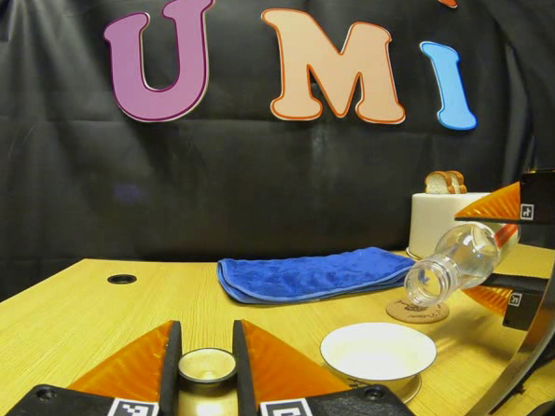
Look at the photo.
Find out if the surface at column 215, row 221 is farther than 400mm from the camera

Yes.

Compute the depth of the surface at column 136, row 143 in camera coordinates. Measure in mm. Leave out the unit.

555

From where this photo was taken, how far away is the surface at column 260, row 305 (mm)? Leave out the unit.

402

Work out how far the surface at column 299, row 76 is from the surface at column 201, row 68. Measure in mm. Leave out the unit.

212

In terms of distance from the camera, by what margin does the surface at column 201, row 68 exceed the surface at column 400, row 277 (mm)? Leave out the unit.

81

How much distance separates the camera from the surface at column 299, row 76 (mm)? Leave out the unit.

588

